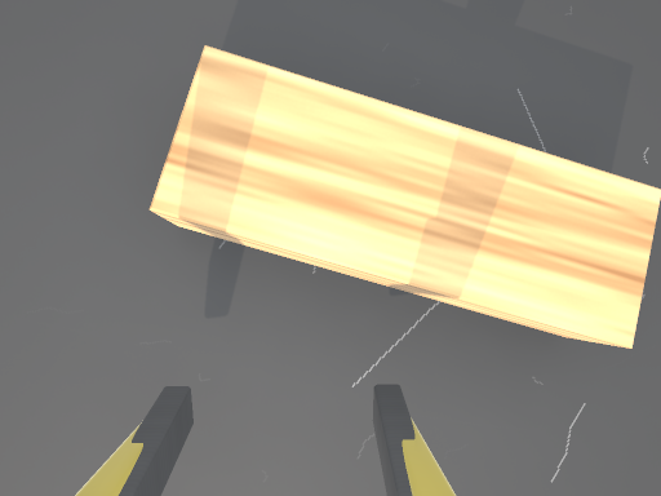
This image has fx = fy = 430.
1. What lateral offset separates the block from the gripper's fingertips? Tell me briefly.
Close to 3.4 centimeters right.
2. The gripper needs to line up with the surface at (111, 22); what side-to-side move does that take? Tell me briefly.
5.9 centimeters left.
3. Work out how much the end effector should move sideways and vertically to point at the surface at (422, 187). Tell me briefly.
It needs 3.8 centimeters right and 5.7 centimeters up.
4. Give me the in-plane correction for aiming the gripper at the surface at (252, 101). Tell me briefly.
Move 0.8 centimeters left and 8.0 centimeters up to align with the surface at (252, 101).
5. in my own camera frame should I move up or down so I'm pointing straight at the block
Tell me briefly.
Head up to aim at the block.
